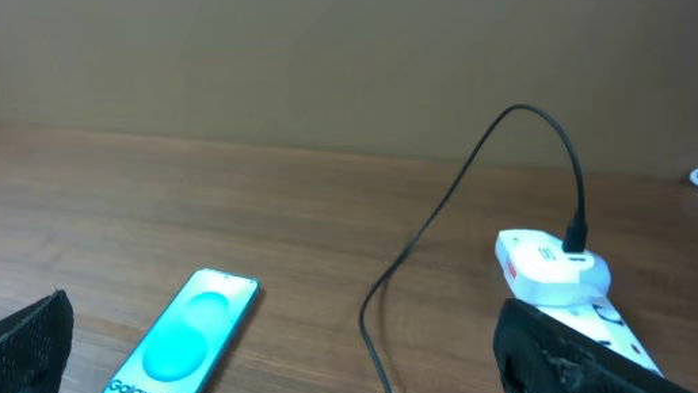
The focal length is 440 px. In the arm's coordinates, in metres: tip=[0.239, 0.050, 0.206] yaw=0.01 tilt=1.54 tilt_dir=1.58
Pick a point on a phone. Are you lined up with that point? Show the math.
Phone: pixel (167, 369)
Where the gripper would land if it went straight down: below the image
Gap right in the image ≈ -0.097 m
Gap up in the image ≈ 0.155 m
Image right, in the arm's axes = (cos(yaw), sin(yaw)) = (cos(0.01), sin(0.01)) = (1.000, 0.010)
Image up, in the arm's axes = (-sin(yaw), cos(yaw)) = (-0.010, 1.000)
Move = gap right × image right + gap up × image up = -0.097 × (1.000, 0.010) + 0.155 × (-0.010, 1.000) = (-0.099, 0.154) m
Target = tip + move = (0.239, 0.050) + (-0.099, 0.154) = (0.140, 0.204) m
Length of the move = √((-0.099)² + 0.154²) = 0.183 m
Lined up (within 0.02 m)? 0.183 ≥ 0.02, so no
